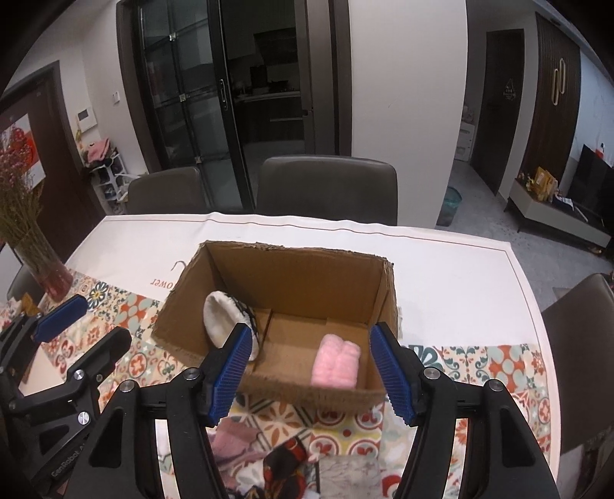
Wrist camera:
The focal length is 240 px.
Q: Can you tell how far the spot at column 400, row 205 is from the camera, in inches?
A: From the lens, the spot at column 400, row 205 is about 53.5 in away.
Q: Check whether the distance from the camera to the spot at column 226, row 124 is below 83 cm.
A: no
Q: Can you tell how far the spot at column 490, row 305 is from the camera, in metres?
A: In this image, the depth of the spot at column 490, row 305 is roughly 0.354 m.
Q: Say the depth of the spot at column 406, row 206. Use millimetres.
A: The depth of the spot at column 406, row 206 is 1351 mm.
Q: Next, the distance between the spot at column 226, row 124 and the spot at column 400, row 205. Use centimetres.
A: The Euclidean distance from the spot at column 226, row 124 to the spot at column 400, row 205 measures 120.7 cm.
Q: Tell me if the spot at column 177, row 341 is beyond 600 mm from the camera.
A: no
